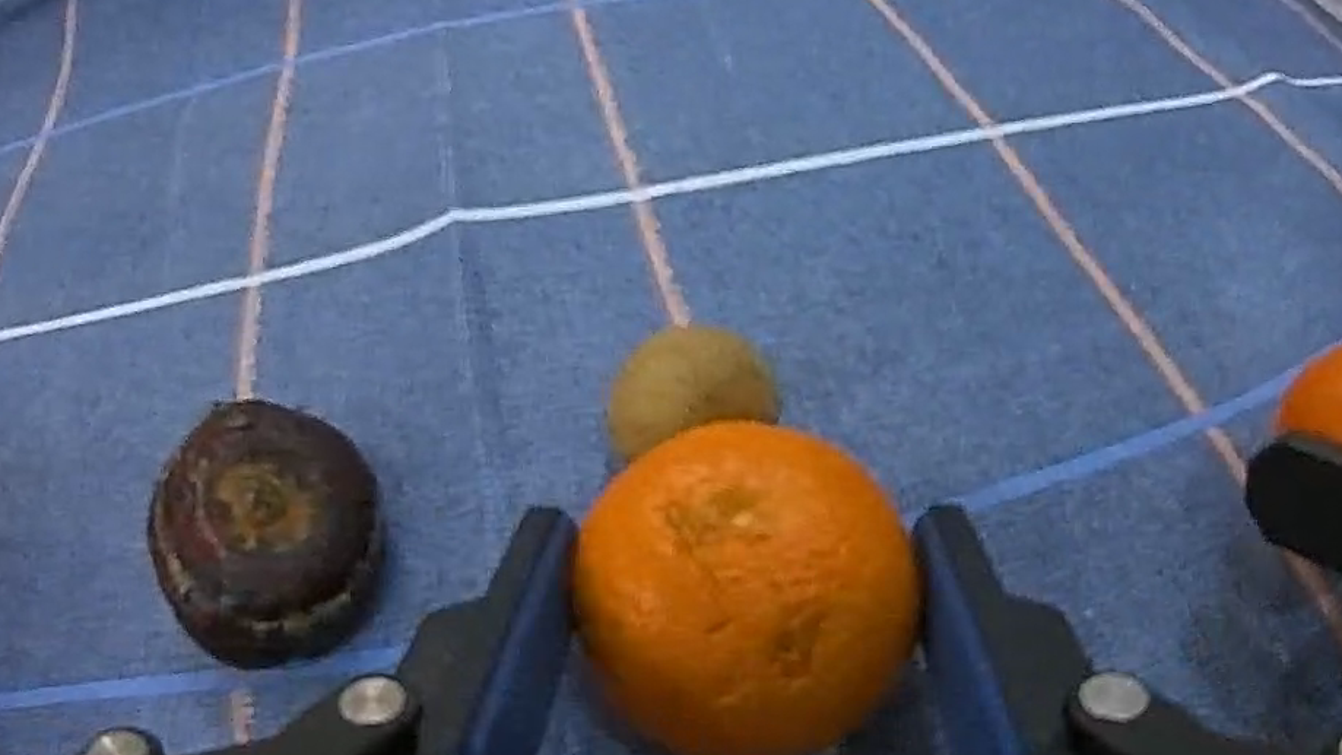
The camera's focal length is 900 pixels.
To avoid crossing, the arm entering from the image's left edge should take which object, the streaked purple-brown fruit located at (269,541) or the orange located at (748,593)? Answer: The streaked purple-brown fruit.
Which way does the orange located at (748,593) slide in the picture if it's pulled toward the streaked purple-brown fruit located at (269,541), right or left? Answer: Left.
